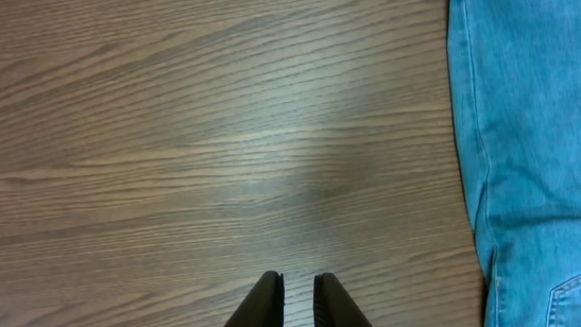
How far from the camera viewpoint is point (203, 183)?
0.386 meters

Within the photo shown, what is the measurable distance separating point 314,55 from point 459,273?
29.1 centimetres

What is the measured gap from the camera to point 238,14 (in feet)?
1.191

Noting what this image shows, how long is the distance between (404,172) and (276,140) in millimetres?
144

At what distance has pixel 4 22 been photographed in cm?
37.5

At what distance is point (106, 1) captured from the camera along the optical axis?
368 mm

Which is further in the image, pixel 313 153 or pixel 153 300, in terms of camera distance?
pixel 153 300

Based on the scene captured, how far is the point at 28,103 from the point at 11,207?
12.2cm

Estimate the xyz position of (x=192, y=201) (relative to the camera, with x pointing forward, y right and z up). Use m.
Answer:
(0.389, -0.109, -0.042)

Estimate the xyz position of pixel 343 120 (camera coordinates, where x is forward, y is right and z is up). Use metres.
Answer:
(0.371, 0.057, 0.046)

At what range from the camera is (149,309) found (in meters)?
0.407

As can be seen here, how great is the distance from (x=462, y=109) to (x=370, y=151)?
0.340 feet

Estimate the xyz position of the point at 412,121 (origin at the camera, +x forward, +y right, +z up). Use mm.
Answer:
(368, 131, 45)

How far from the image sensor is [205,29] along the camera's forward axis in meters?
0.366

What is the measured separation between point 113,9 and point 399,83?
31.5 cm

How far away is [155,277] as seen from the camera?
0.402 metres

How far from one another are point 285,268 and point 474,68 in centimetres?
29.3

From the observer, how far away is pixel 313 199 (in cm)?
38.2

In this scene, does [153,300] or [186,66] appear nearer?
[186,66]

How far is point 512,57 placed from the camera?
330 mm
